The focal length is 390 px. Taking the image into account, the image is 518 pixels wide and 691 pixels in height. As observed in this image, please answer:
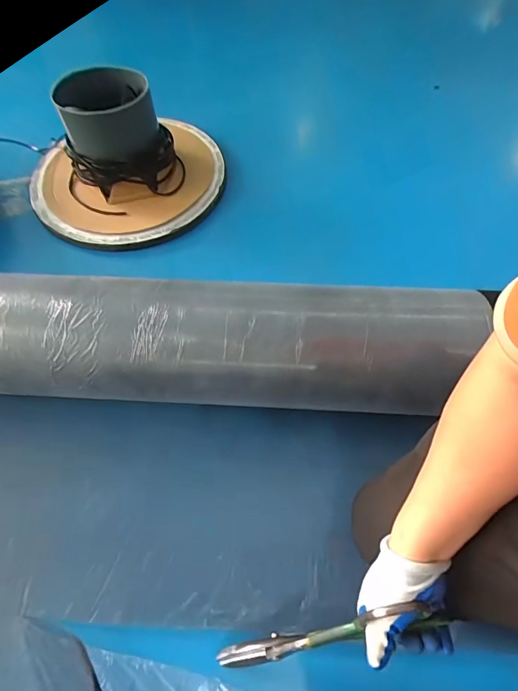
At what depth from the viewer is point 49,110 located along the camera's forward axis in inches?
37.54

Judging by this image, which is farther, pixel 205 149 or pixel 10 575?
pixel 205 149

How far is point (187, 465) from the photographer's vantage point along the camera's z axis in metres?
0.64

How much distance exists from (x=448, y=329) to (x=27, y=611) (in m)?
0.73

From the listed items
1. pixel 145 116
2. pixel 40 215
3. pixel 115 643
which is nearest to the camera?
pixel 115 643

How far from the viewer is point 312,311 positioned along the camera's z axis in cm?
61.2

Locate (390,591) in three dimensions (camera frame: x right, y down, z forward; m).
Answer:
(0.133, 0.248, 0.392)

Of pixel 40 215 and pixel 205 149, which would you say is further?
pixel 205 149

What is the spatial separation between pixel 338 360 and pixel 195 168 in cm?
68.5

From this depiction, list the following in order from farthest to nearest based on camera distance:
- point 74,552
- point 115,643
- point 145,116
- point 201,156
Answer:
point 201,156
point 145,116
point 74,552
point 115,643

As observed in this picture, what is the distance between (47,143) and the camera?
3.386 feet

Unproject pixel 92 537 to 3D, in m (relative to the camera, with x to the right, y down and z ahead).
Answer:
(-0.253, 0.292, 0.590)

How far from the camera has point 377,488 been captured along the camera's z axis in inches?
20.70

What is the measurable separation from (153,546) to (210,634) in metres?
0.14

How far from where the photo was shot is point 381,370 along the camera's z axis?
1.895 feet

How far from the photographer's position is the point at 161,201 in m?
0.91

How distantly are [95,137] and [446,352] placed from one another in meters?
0.78

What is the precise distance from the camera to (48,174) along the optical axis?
0.92 metres

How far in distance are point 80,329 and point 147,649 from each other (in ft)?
1.47

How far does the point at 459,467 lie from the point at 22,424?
2.215 ft

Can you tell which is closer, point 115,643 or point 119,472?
point 115,643

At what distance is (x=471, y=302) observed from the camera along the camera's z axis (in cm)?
61.9

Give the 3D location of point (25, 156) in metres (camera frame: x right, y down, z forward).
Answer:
(-0.613, -0.497, 1.022)
